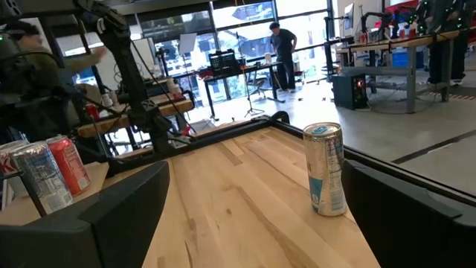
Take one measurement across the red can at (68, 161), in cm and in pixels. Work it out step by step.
Physical size ≈ 12.4 cm
Edges: (57, 137), (82, 191)
Size in the image = √((82 - 57)² + (191 - 137)²) = 60 px
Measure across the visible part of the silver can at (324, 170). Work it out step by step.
Physical size ≈ 13.8 cm
Edges: (322, 123), (327, 215)
Size in the image = √((327 - 322)² + (215 - 123)²) = 92 px
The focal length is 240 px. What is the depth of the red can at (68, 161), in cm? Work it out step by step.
Distance = focal length × physical size / size in the image = 240 × 12.4 / 60 = 49.6 cm
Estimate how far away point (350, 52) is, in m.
3.400
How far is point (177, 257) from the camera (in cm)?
35.1
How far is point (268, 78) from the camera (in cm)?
427.3
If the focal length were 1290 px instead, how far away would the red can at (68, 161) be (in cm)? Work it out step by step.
Distance = focal length × physical size / size in the image = 1290 × 12.4 / 60 = 266.6 cm
